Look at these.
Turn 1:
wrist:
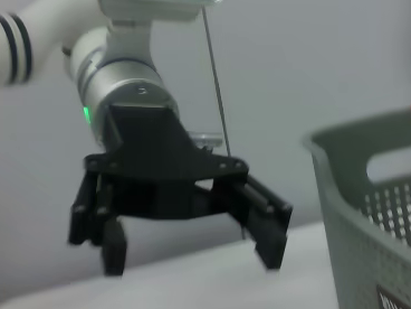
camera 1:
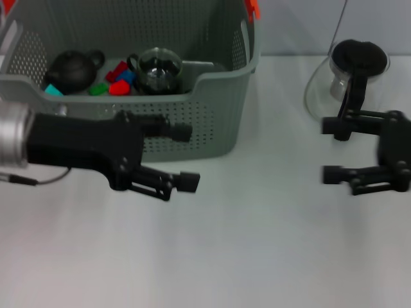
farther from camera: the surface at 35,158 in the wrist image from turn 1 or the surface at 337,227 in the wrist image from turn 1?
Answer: surface at 35,158 in the wrist image from turn 1
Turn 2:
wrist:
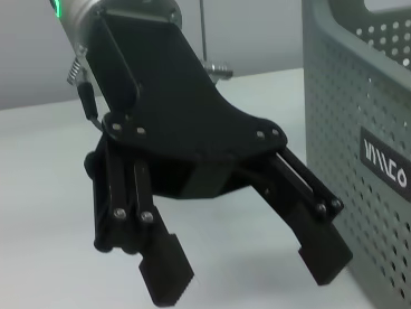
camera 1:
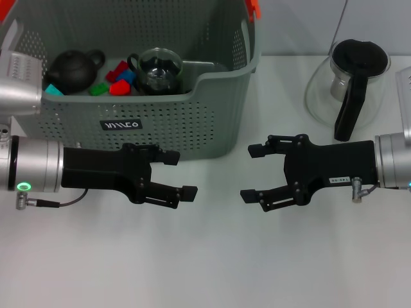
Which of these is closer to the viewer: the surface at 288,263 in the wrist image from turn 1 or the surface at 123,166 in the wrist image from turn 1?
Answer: surface at 123,166 in the wrist image from turn 1
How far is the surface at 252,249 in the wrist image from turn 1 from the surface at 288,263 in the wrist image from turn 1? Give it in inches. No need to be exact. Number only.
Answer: 3
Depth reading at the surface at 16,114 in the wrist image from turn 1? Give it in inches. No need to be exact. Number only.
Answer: 32
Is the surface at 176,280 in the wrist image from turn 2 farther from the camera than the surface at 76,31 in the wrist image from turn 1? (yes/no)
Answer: no
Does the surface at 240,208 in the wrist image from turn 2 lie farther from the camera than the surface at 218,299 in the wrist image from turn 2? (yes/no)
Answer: yes
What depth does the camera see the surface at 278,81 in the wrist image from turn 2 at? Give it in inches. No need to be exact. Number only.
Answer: 28
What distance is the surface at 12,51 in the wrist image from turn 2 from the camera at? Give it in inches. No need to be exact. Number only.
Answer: 29
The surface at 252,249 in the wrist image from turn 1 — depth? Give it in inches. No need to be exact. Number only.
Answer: 33
